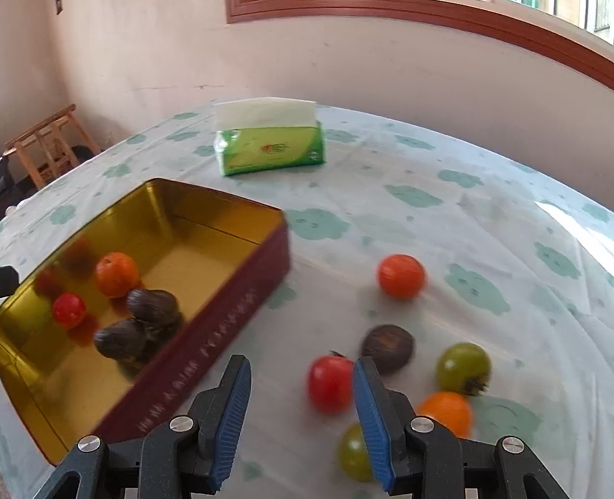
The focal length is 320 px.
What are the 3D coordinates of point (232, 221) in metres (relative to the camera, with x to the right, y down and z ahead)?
(-0.067, -0.027, 0.283)

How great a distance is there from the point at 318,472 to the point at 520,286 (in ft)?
0.772

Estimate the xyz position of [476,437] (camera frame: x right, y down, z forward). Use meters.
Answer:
(0.108, 0.114, 0.152)

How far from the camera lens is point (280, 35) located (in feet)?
2.624

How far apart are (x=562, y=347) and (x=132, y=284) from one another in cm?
37.0

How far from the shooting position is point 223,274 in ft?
0.855

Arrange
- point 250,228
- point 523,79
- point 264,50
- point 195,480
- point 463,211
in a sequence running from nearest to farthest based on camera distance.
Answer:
point 195,480 → point 250,228 → point 463,211 → point 523,79 → point 264,50

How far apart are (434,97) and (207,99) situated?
85.8 cm

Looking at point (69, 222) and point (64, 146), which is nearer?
point (69, 222)

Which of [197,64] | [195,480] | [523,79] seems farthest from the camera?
[197,64]

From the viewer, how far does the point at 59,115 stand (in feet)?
3.454

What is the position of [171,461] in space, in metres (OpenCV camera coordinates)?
(-0.031, 0.048, 0.056)

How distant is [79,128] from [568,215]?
1.737 meters

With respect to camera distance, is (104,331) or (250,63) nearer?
(104,331)

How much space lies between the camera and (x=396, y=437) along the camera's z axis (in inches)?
2.70

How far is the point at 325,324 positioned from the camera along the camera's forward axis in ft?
0.731

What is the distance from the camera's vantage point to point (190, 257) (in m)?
0.279

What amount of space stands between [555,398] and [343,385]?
169 millimetres

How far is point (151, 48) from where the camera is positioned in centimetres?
110.7

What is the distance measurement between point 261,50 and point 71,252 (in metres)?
0.903

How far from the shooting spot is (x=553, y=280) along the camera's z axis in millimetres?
251

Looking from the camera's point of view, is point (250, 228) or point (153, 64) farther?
point (153, 64)

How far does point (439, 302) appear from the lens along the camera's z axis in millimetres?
234
